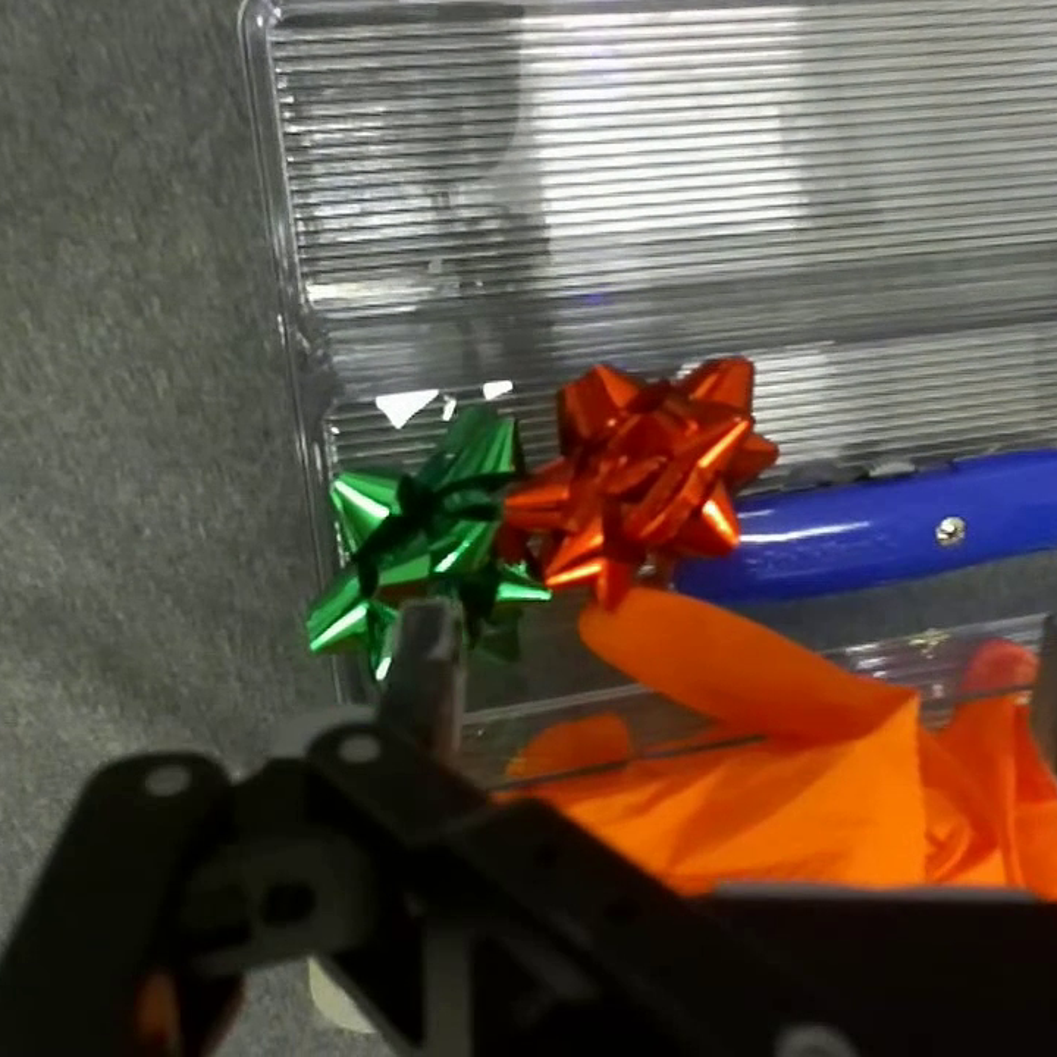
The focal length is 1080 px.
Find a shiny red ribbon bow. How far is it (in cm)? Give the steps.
Position in the image: (624, 504)
Endpoints: (513, 529), (751, 417)
Span in pixels = sqrt((751 - 513)**2 + (529 - 417)**2) = 263 px
True span ~ 5.6 cm
Depth = focal length * true span / span in pixels = 1080 * 5.6 / 263 = 23.0 cm
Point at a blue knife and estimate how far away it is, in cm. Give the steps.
Position in the image: (840, 538)
Endpoints: (886, 479), (904, 578)
Span in pixels = sqrt((904 - 886)**2 + (578 - 479)**2) = 101 px
True span ~ 2.6 cm
Depth = focal length * true span / span in pixels = 1080 * 2.6 / 101 = 27.8 cm
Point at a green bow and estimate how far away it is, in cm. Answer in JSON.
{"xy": [416, 518], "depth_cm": 21.6}
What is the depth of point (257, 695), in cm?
30.6
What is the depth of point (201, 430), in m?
0.274
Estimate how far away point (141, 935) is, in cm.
8.6
